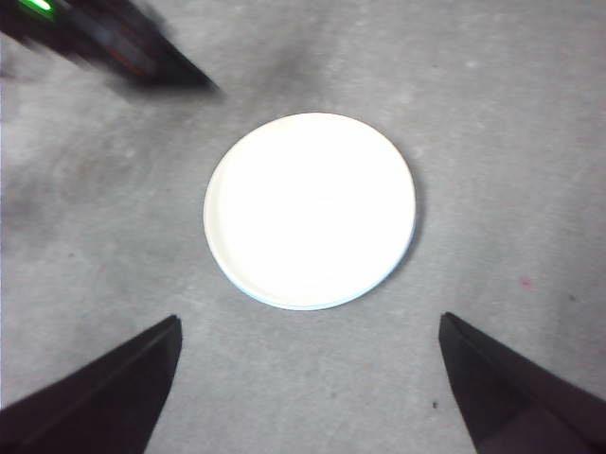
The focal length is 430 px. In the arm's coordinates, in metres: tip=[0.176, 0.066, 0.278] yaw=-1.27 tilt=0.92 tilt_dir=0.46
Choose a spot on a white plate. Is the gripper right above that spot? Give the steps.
White plate: at (310, 198)
Going straight down, the gripper lands at: (373, 427)
Offset right in the image ≈ -0.050 m
Offset up in the image ≈ 0.217 m
Image right, in the arm's axes = (cos(yaw), sin(yaw)) = (cos(-1.27), sin(-1.27)) = (0.296, -0.955)
Image up, in the arm's axes = (-sin(yaw), cos(yaw)) = (0.955, 0.296)
Move = offset right * image right + offset up * image up = -0.050 * (0.296, -0.955) + 0.217 * (0.955, 0.296) = (0.192, 0.112) m
Target = tip + move = (0.176, 0.066) + (0.192, 0.112) = (0.368, 0.178) m
Length of the move = sqrt(0.192^2 + 0.112^2) = 0.222 m
Lined up (within 0.02 m)? 0.222 >= 0.02, so no
